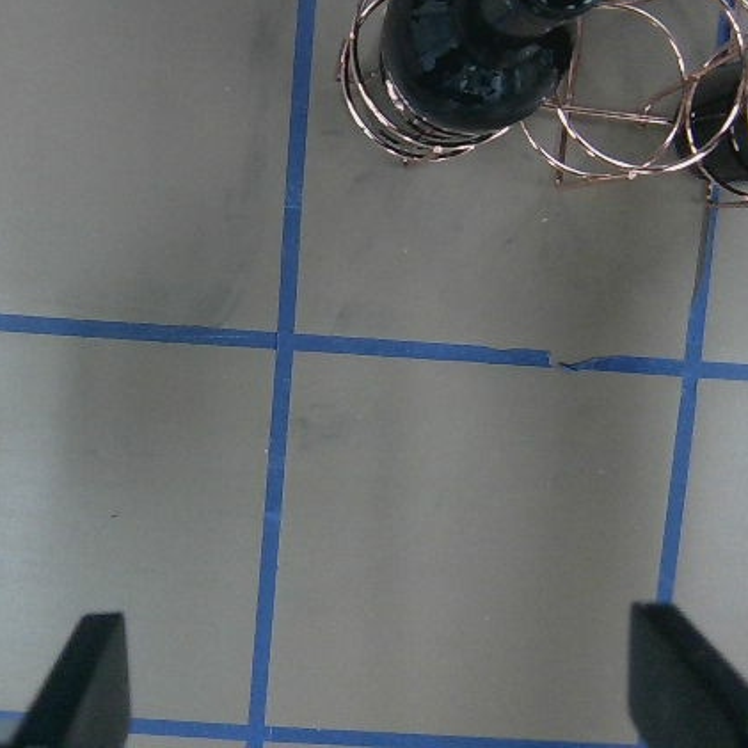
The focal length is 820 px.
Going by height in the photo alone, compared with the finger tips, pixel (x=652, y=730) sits lower.
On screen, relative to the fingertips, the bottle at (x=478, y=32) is higher.
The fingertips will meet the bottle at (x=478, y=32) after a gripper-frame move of 4 cm to the right, 14 cm up and 13 cm forward.
